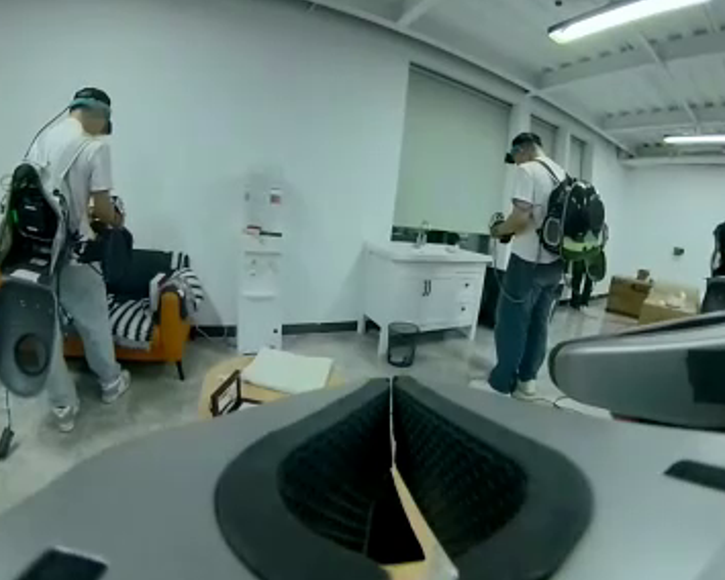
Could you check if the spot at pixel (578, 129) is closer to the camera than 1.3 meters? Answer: No.
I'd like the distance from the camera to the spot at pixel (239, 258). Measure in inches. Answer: Close to 74.9 inches.
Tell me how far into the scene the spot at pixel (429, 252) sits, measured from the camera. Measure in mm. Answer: The spot at pixel (429, 252) sits about 2391 millimeters away.
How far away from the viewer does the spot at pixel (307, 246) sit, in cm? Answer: Close to 234.7 centimeters.
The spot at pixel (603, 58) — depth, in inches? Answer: Around 72.6 inches.
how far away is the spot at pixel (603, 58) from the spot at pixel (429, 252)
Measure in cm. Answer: Roughly 254.8 centimeters in a straight line.
